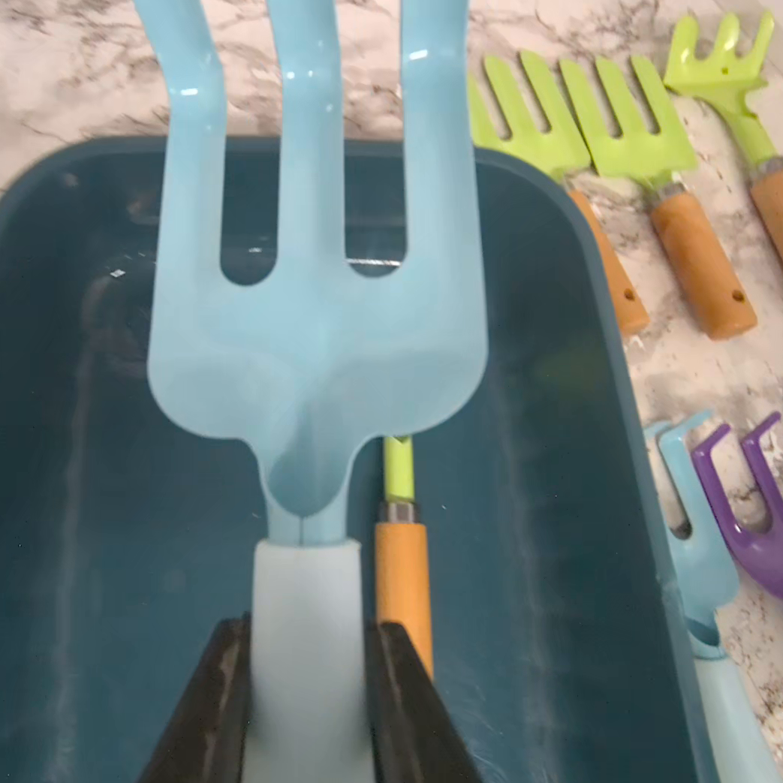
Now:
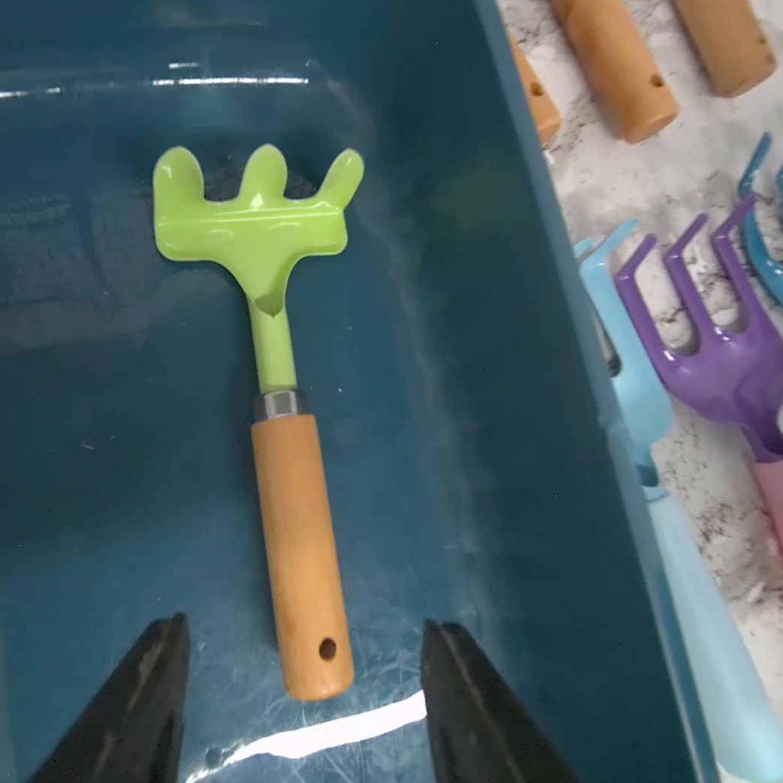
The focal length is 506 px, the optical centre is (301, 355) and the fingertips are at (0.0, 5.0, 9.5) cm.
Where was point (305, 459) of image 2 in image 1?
[415, 557]
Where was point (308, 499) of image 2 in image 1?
[414, 589]
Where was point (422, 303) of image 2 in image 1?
[519, 449]
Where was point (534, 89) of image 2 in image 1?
[627, 295]
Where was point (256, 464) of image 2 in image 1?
[376, 554]
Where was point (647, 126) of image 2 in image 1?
[729, 329]
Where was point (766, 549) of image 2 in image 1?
out of view
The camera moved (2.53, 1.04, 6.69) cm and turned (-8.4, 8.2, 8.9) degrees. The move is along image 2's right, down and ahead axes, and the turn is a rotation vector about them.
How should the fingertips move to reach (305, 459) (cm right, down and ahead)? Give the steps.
Same point in image 1: (415, 557)
Lens distortion: small
Without the rotation = (415, 557) rotated by (8.4, -8.2, -8.9) degrees = (360, 459)
Parallax in x = 360 - 305 = 55 px
Pixels from centre = 360 - 301 = 59 px
Depth = (focal length × move right - pixels from centre × move ahead) / parallax = (506 × 2.53 - 59 × 6.69) / 55 = (1280.18 - 394.71) / 55 = 885.47 / 55 = 16.1 cm
Right of the camera ≈ 0.1 cm
Down from the camera ≈ 3.1 cm
From the fingertips = (right, down, depth) - fingertips = (0.1, 3.1, 16.1) - (0.0, 5.0, 9.5) = (0.1, -1.9, 6.6) cm
Between the fingers? no
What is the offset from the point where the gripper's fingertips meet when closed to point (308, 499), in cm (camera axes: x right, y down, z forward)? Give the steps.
Same point in image 1: (414, 589)
Lens distortion: small
Without the rotation = (414, 589) rotated by (8.4, -8.2, -8.9) degrees = (363, 487)
Parallax in x = 363 - 308 = 55 px
Pixels from centre = 363 - 301 = 62 px
Depth = (focal length × move right - pixels from centre × move ahead) / parallax = (506 × 2.53 - 62 × 6.69) / 55 = (1280.18 - 414.78) / 55 = 865.4 / 55 = 15.7 cm
Right of the camera ≈ 0.2 cm
Down from the camera ≈ 4.2 cm
From the fingertips = (right, down, depth) - fingertips = (0.2, 4.2, 15.7) - (0.0, 5.0, 9.5) = (0.2, -0.8, 6.2) cm
Between the fingers? no
